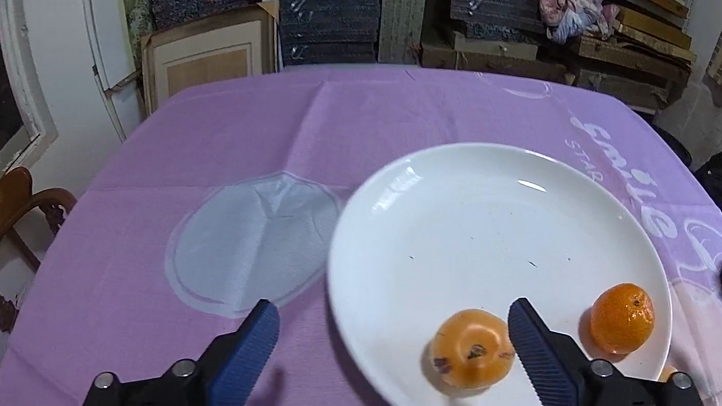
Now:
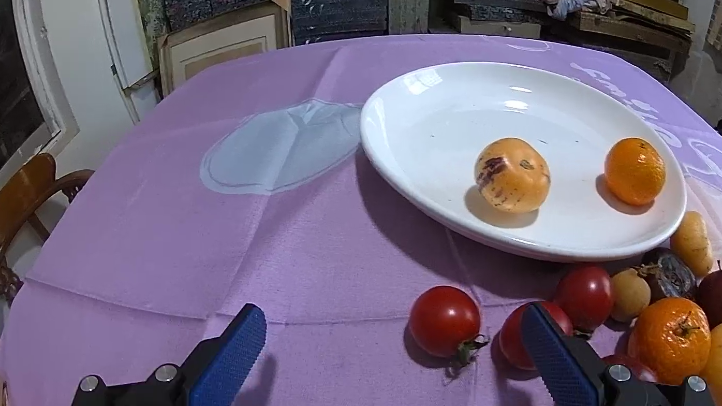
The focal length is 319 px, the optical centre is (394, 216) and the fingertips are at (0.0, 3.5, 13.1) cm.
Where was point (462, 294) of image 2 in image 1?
out of view
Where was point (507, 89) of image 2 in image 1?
[500, 181]
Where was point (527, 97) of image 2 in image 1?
[522, 192]
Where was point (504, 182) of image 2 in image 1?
[456, 374]
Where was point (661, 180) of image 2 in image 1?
[647, 334]
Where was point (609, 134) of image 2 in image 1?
[607, 245]
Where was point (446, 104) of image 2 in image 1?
[426, 207]
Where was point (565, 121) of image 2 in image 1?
[559, 225]
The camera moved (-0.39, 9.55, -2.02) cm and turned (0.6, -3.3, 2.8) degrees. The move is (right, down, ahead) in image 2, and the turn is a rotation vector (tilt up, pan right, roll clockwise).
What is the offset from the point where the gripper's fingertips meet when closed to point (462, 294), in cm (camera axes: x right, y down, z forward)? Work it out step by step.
Match in image 1: out of view, so can't triangulate
Depth ≈ 12.9 cm
Right of the camera ≈ 2.9 cm
Down from the camera ≈ 3.3 cm
Offset = (right, down, depth) - fingertips = (2.9, 3.3, 12.9) - (0.0, 3.5, 13.1) = (2.9, -0.2, -0.2) cm
Between the fingers? maybe
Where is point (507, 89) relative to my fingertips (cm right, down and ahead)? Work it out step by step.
Match in image 1: (500, 181)
Lens distortion: too large to triangulate
Depth ≈ 29.7 cm
Right of the camera ≈ 11.7 cm
Down from the camera ≈ -13.1 cm
Offset = (right, down, depth) - fingertips = (11.7, -13.1, 29.7) - (0.0, 3.5, 13.1) = (11.7, -16.6, 16.6) cm
Between the fingers? no
